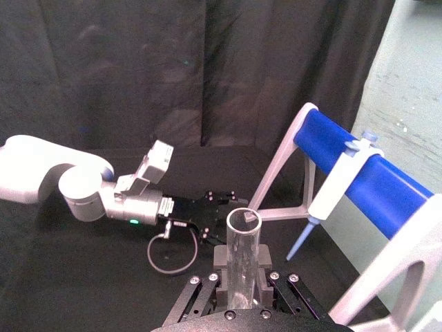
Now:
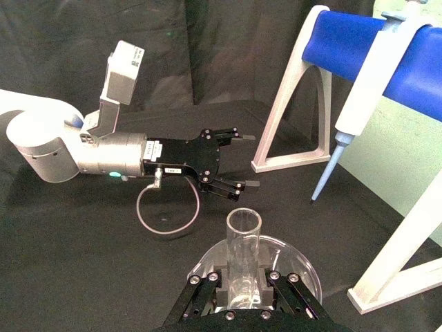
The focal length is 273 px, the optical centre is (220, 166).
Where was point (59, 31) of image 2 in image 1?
[95, 77]
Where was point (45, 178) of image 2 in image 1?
[77, 217]
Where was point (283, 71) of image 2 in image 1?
[283, 126]
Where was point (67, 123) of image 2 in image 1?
[102, 177]
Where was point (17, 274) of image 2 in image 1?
[47, 293]
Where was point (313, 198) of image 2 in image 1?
[288, 259]
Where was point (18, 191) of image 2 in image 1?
[48, 216]
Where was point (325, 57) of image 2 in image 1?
[310, 147]
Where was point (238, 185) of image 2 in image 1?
hidden
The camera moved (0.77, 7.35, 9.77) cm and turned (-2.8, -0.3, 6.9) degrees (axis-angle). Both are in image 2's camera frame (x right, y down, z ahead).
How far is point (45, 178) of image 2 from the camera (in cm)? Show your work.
In image 1: (77, 217)
Lens distortion: small
With the camera's turn undone = (77, 217) rotated by (2.8, 0.3, -6.9) degrees = (86, 220)
Parallax in y = 220 − 178 = 42 px
Pixels from centre = 220 − 166 = 54 px
Depth = (focal length × move down − pixels from centre × move ahead) / parallax = (273 × 7.35 − 54 × 9.77) / 42 = (2006.55 − 527.58) / 42 = 1478.97 / 42 = 35.2 cm
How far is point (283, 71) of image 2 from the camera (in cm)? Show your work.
In image 1: (283, 126)
Lens distortion: small
With the camera's turn undone = (283, 126) rotated by (2.8, 0.3, -6.9) degrees = (279, 105)
Parallax in y = 105 − 71 = 34 px
Pixels from centre = 105 − 166 = -61 px
Depth = (focal length × move down − pixels from centre × move ahead) / parallax = (273 × 7.35 − (-61) × 9.77) / 34 = (2006.55 − (-595.97)) / 34 = 2602.52 / 34 = 76.5 cm
